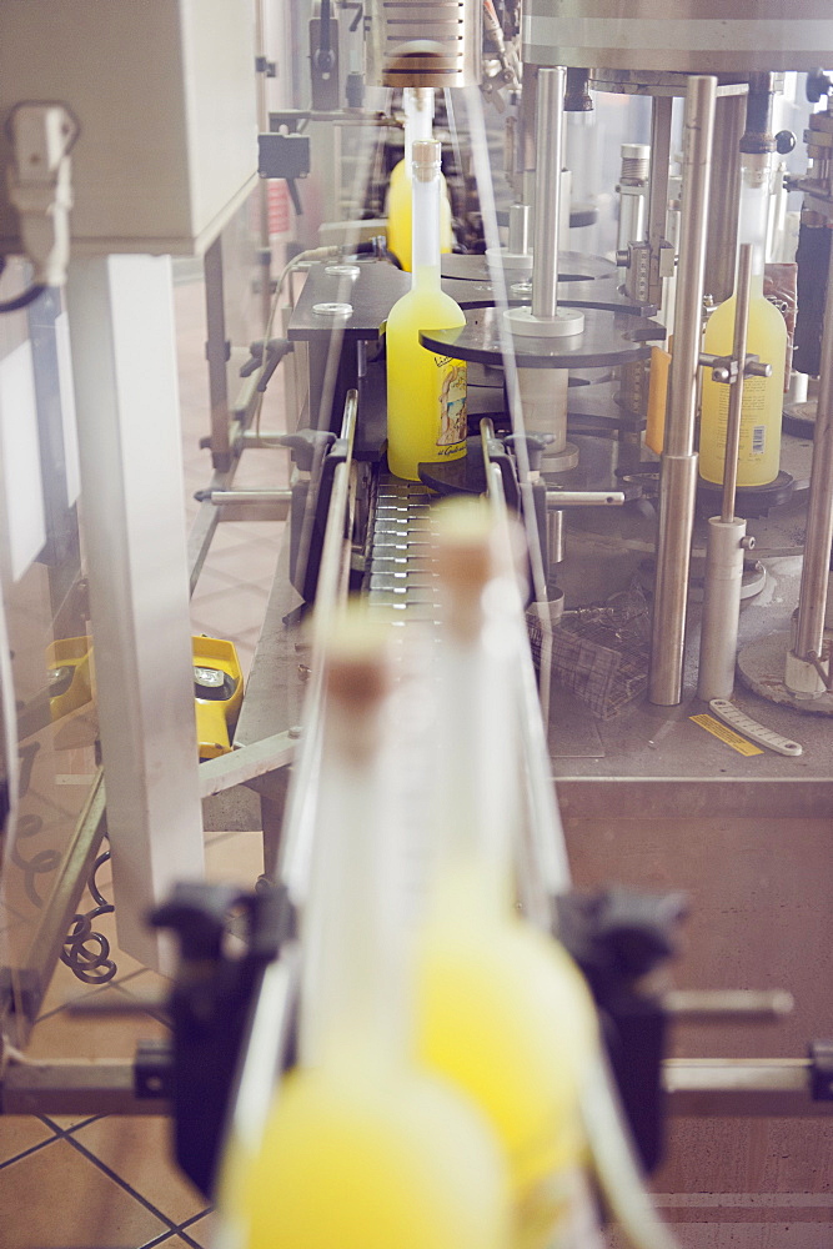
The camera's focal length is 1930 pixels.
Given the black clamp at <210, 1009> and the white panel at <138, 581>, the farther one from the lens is the white panel.
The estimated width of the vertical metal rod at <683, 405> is 2 cm.
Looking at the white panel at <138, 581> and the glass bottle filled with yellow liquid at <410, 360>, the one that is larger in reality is the white panel.
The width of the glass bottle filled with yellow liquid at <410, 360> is 6 cm.
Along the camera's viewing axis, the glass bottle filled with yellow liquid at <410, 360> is 154 cm out.
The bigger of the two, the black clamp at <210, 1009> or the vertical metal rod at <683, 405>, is the vertical metal rod.
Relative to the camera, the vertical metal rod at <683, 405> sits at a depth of 153 cm.
